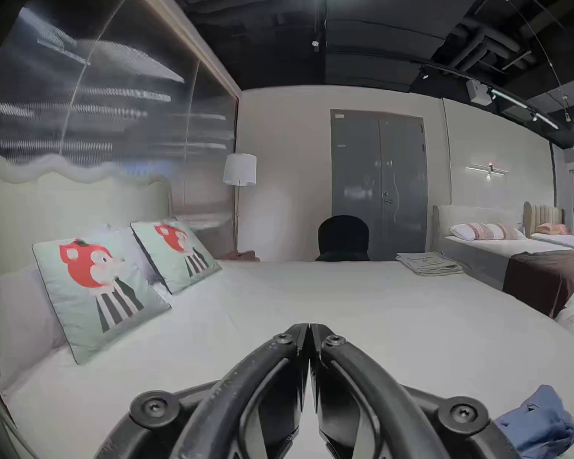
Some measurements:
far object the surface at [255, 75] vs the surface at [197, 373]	surface at [255, 75]
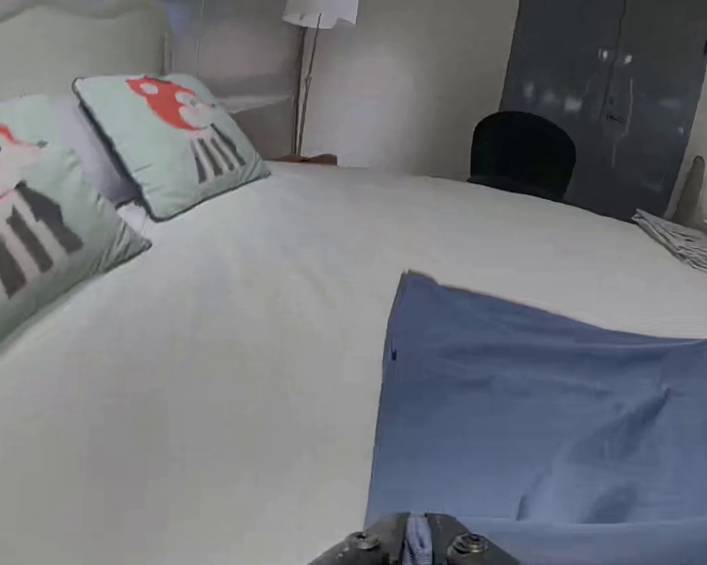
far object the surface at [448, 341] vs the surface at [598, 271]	surface at [598, 271]
